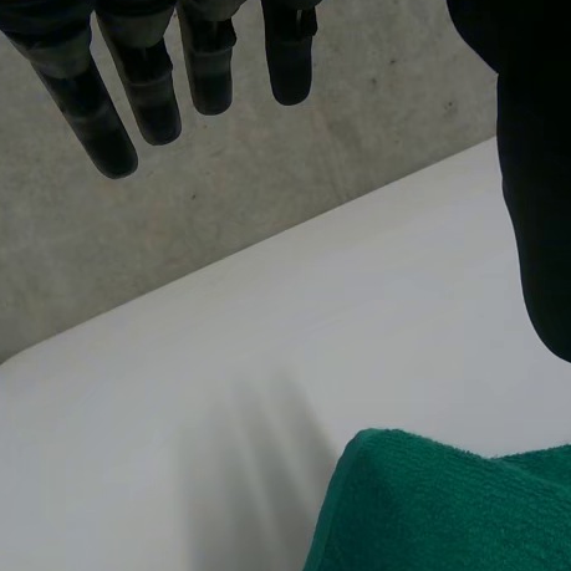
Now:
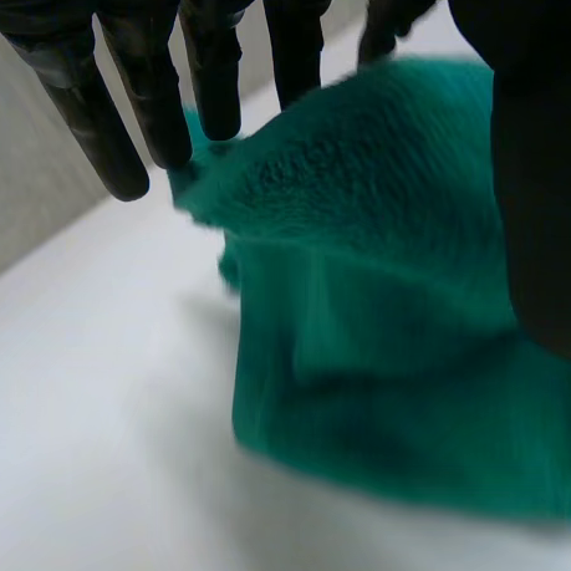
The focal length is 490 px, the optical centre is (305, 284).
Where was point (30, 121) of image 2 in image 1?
[312, 122]
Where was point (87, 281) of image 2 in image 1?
[328, 267]
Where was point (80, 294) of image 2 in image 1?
[320, 276]
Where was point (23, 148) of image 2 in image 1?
[300, 144]
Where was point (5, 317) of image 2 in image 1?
[254, 280]
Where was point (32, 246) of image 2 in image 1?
[282, 228]
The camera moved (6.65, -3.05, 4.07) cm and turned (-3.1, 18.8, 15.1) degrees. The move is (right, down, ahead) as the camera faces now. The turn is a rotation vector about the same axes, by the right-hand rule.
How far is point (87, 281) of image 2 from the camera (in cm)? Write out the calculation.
Match in image 1: (328, 267)
Lens distortion: small
With the camera's turn undone = (328, 267) rotated by (3.1, -18.8, -15.1) degrees = (156, 255)
Shift in x = 156 - 87 = 69 px
Pixels from centre = 156 - 305 = -149 px
Depth = (focal length * move right - pixels from centre * move ahead) / shift = (490 * 6.65 - (-149) * 4.07) / 69 = (3258.5 - (-606.43)) / 69 = 3864.93 / 69 = 56.0 cm
